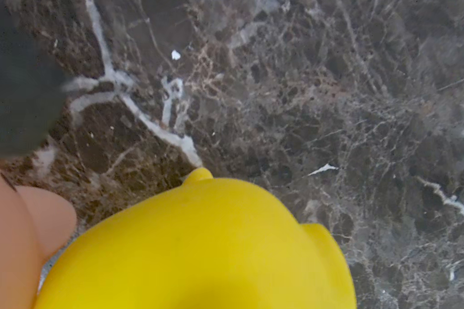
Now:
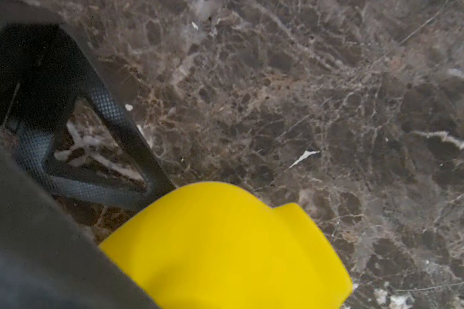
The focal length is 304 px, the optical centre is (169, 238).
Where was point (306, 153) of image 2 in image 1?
[327, 166]
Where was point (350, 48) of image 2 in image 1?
[398, 78]
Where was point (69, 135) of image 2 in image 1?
[101, 63]
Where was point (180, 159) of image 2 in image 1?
[212, 132]
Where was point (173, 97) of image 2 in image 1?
[225, 62]
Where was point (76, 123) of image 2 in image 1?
[113, 52]
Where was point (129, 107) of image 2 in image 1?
[176, 55]
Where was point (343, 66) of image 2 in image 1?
[386, 92]
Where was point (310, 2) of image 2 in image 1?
[382, 15]
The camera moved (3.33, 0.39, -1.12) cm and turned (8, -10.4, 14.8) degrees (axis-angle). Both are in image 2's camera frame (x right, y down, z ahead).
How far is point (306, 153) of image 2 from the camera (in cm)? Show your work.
Match in image 1: (327, 166)
Lens distortion: small, but non-square pixels can throw off triangulation
Estimated depth ~ 17.4 cm
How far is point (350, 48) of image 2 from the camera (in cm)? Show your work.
Match in image 1: (398, 78)
Lens distortion: small, but non-square pixels can throw off triangulation
Estimated depth ~ 16.6 cm
